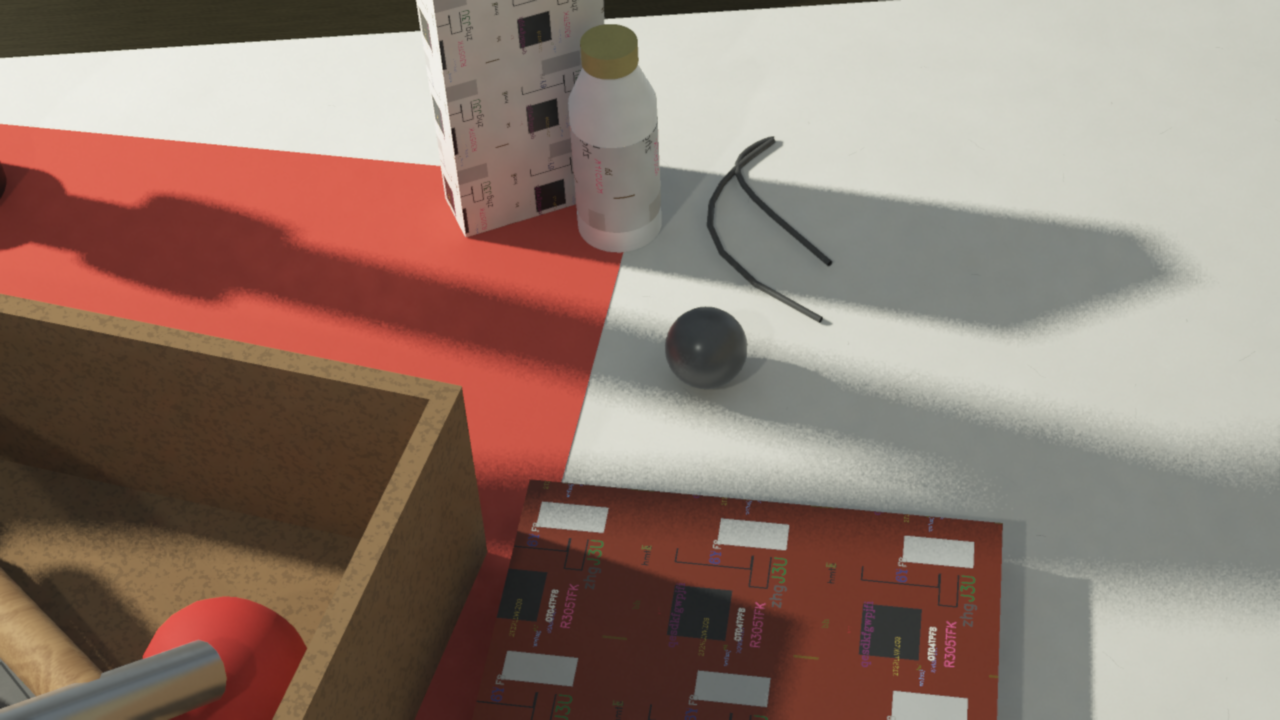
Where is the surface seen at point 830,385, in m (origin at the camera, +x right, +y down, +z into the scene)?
(0.099, 0.013, 1.020)

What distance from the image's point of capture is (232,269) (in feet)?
3.591

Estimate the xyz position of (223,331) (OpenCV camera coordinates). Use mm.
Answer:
(-225, -15, 1062)

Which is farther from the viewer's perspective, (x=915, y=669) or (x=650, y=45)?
(x=650, y=45)

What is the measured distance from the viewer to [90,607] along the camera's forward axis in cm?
93.5

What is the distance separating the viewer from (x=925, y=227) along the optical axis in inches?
43.23

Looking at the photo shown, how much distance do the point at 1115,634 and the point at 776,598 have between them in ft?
0.521

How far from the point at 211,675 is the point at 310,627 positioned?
123 millimetres

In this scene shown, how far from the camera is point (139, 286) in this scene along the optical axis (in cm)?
108.8

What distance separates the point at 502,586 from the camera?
939 mm

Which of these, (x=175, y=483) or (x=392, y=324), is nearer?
(x=175, y=483)

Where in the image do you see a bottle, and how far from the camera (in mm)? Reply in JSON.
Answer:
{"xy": [615, 143], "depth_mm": 1034}

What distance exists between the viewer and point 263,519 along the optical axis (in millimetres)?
968

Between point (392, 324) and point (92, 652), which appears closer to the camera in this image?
point (92, 652)

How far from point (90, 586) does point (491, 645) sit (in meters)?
0.207

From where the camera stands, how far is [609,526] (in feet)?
3.048

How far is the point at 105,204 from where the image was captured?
1.135 meters

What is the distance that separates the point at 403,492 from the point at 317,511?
0.139 m
